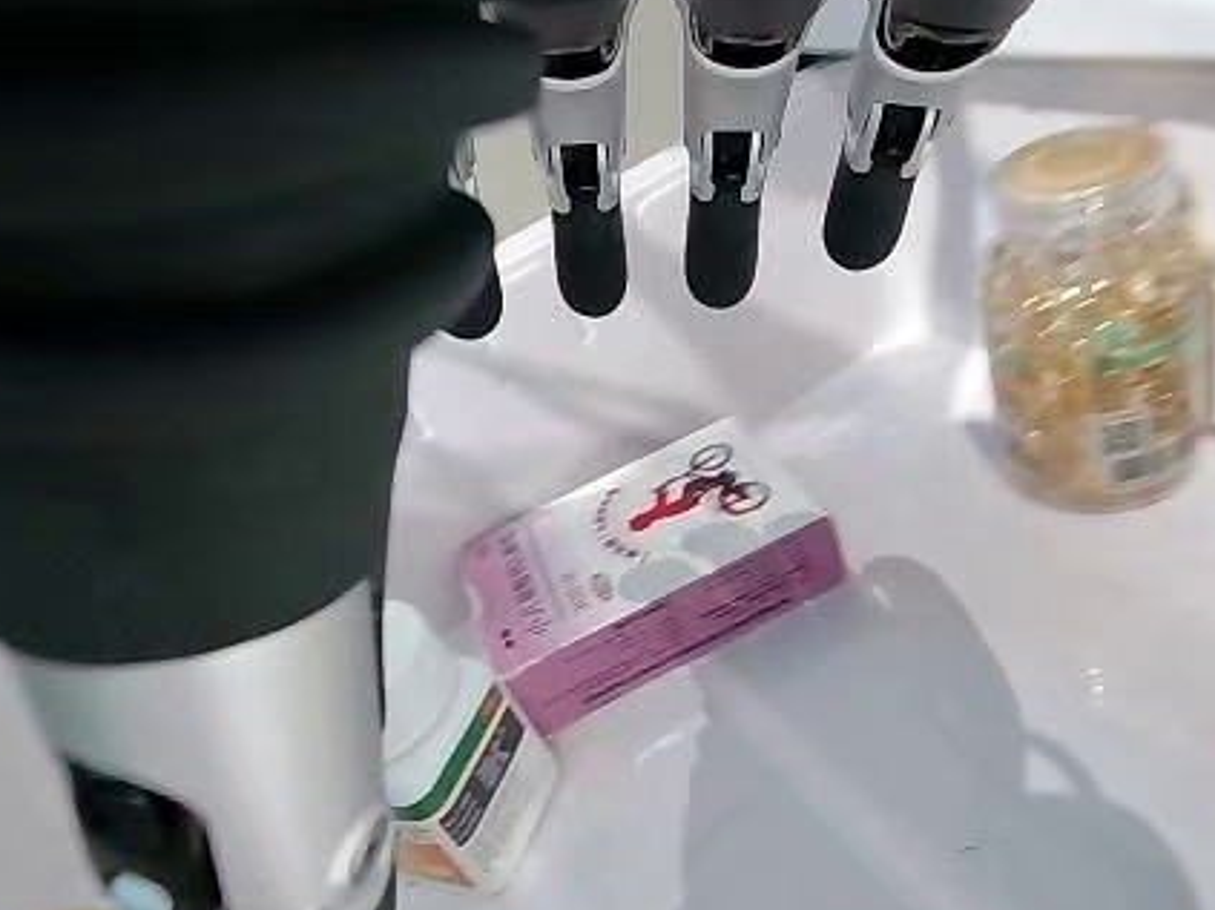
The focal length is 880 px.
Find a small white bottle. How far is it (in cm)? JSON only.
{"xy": [469, 770], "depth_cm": 20.9}
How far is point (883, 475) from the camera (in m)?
0.254
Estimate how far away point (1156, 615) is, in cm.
19.0
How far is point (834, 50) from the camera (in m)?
0.263
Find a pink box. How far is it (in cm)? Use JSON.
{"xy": [621, 581], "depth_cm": 23.6}
